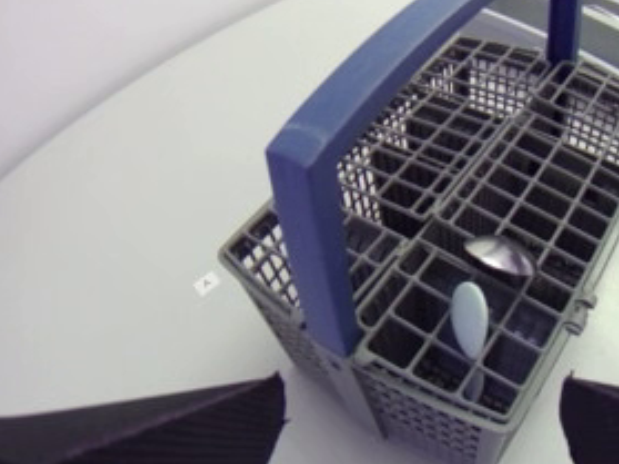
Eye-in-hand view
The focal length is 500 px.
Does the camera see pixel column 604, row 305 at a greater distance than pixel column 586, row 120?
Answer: Yes.
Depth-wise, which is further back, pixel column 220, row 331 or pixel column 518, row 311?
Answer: pixel column 220, row 331
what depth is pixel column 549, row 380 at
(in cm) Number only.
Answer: 26.7
